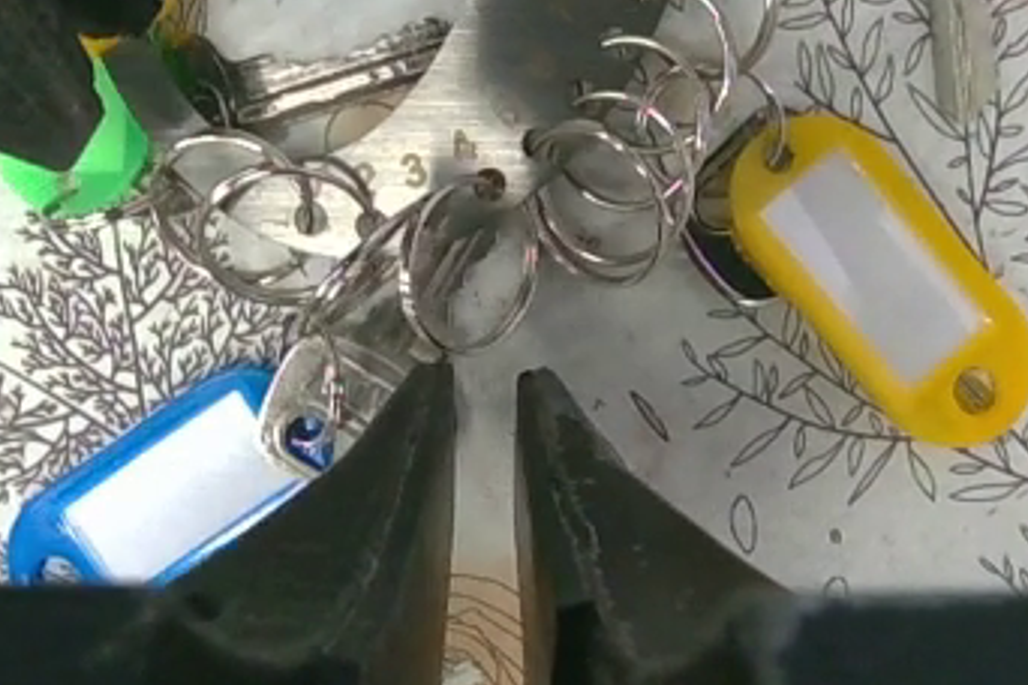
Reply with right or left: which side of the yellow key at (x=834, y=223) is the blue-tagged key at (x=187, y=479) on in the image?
Left.
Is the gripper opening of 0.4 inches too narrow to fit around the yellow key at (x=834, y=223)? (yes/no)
Yes.
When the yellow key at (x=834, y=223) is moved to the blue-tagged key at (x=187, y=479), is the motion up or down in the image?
Down.
